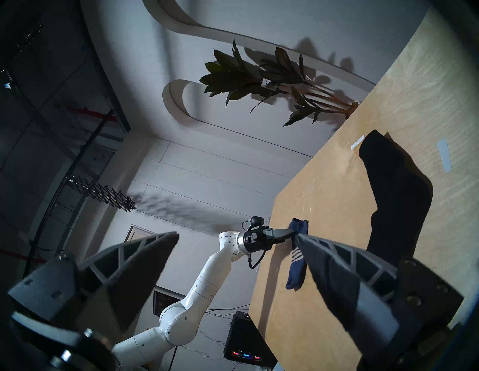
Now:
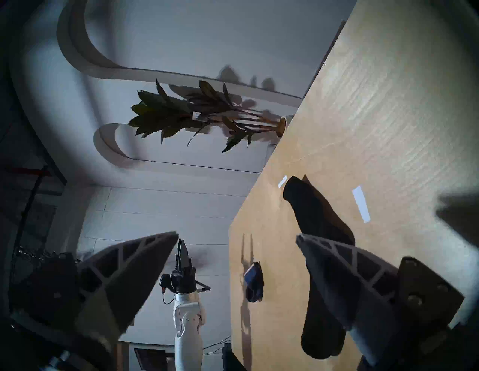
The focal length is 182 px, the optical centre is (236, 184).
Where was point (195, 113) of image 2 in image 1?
[265, 80]
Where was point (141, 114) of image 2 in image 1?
[213, 72]
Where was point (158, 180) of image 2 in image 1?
[213, 143]
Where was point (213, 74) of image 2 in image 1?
[290, 44]
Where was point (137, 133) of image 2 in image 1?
[205, 91]
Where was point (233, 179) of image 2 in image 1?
[286, 159]
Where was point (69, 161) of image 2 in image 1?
[136, 110]
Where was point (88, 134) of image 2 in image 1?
[158, 86]
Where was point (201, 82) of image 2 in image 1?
[277, 49]
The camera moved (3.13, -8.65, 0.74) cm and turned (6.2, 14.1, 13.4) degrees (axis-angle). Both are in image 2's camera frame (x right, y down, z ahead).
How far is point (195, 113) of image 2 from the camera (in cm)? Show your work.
In image 1: (265, 80)
Lens distortion: too large to triangulate
Depth by eye ≈ 153.0 cm
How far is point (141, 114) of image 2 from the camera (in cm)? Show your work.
In image 1: (213, 72)
Lens distortion: too large to triangulate
Depth by eye ≈ 131.7 cm
